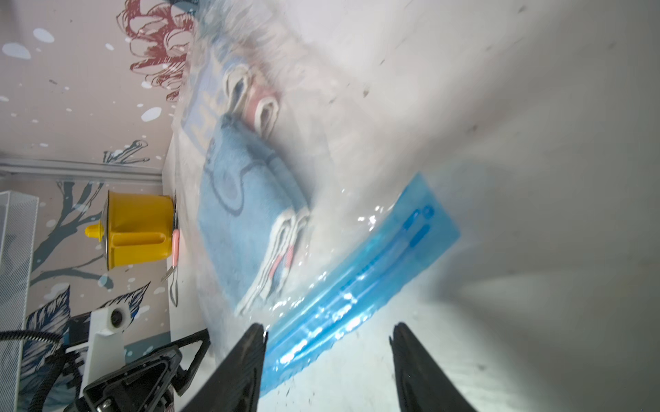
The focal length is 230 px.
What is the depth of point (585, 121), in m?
0.07
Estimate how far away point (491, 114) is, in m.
0.09
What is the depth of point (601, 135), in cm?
7.0
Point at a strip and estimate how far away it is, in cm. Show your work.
Pixel: (375, 257)
Edge pixels: (329, 273), (371, 316)
Size in pixels = sqrt((371 - 329)^2 + (316 - 273)^2) = 60 px
Real size: about 3.7 cm
Distance from the camera = focal length * real size / size in pixels = 230 * 3.7 / 60 = 14.2 cm
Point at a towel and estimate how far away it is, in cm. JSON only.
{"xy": [243, 221], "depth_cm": 19.4}
